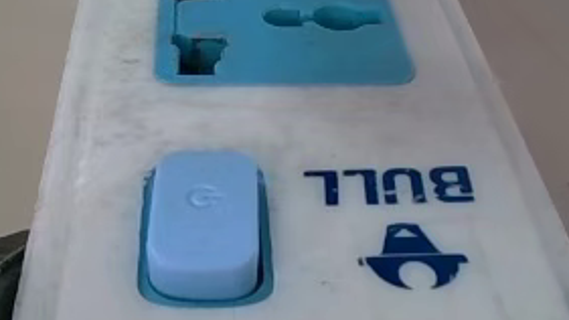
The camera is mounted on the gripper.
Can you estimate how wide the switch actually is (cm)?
Approximately 1.0 cm.

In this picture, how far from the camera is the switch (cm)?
Approximately 7.5 cm.

